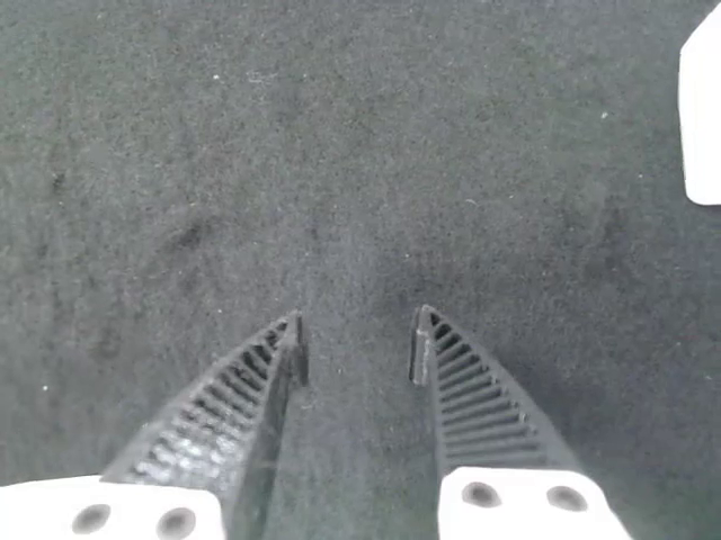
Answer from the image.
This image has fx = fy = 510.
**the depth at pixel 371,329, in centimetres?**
15.1 centimetres from the camera.

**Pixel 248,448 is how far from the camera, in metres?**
It's about 0.087 metres away.

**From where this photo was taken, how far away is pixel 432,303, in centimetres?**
14.8 centimetres or so.

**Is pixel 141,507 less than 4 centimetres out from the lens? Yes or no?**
No.

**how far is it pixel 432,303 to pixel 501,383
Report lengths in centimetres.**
Just about 4.9 centimetres.

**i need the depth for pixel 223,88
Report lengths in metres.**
0.172 metres.

